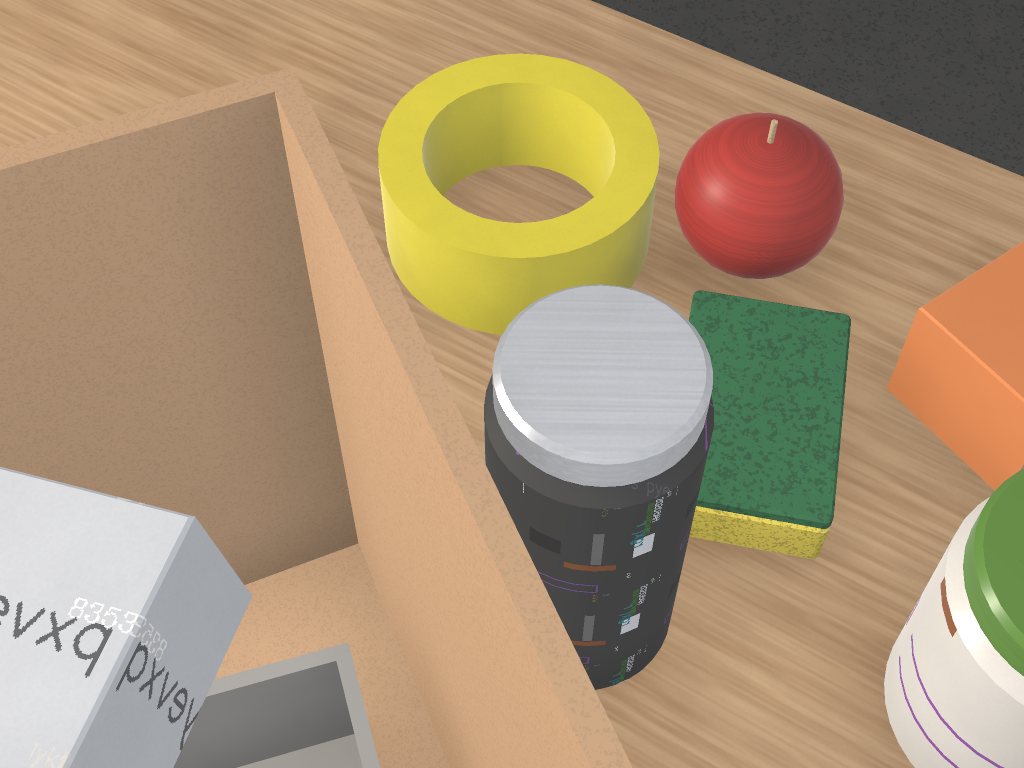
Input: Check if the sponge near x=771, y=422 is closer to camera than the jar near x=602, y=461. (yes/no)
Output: no
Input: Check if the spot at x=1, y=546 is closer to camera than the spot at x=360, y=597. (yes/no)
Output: yes
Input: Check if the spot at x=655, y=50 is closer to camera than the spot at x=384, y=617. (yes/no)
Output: no
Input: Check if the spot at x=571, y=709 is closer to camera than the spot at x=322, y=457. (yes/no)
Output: yes
